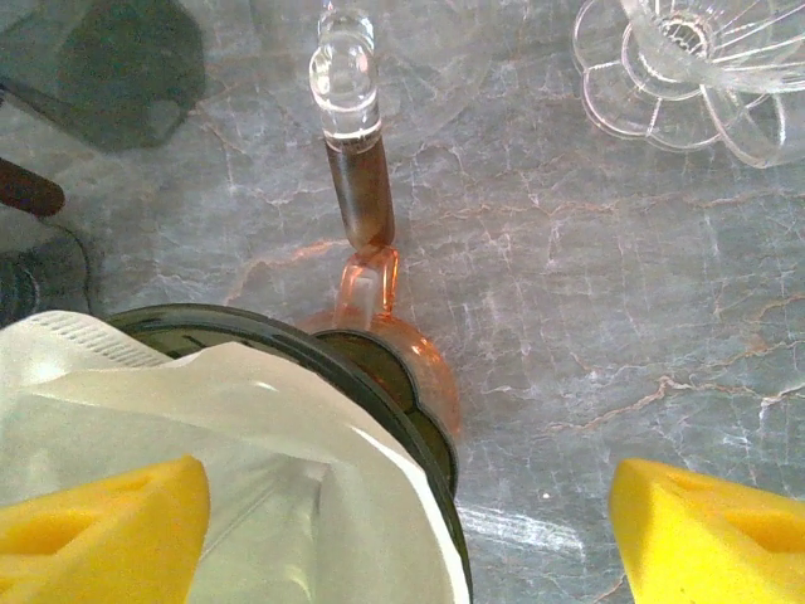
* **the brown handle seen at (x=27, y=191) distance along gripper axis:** 16 centimeters
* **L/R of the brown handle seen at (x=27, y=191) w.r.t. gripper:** left
